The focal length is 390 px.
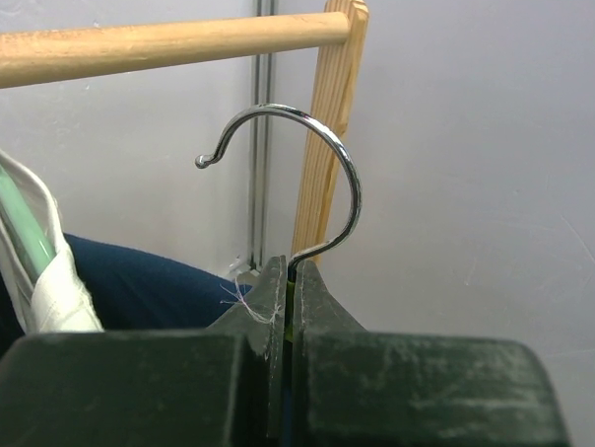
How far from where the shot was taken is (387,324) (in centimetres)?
75.4

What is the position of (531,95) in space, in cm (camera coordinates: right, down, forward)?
(27.5, -15.0, 45.2)

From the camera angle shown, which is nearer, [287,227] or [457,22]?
[457,22]

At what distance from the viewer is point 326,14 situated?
35.3cm

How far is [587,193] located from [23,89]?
26.09 inches

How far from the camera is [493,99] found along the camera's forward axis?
0.478 metres

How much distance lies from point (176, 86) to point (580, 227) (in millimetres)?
579

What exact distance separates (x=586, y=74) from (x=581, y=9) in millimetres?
65

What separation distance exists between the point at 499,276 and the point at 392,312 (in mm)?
223

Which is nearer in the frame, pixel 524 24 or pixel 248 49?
pixel 248 49

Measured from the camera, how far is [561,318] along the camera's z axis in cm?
53.5

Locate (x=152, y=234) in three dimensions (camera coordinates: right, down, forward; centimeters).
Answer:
(-25.2, 1.9, 66.7)

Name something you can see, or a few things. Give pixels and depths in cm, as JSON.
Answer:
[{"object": "wooden rail", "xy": [157, 46], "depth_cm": 25.3}]

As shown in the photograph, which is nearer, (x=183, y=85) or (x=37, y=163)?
(x=37, y=163)

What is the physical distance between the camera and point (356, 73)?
392mm

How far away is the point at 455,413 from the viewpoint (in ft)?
0.100

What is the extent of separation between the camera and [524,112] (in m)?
0.463

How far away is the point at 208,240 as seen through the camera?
79.2 centimetres
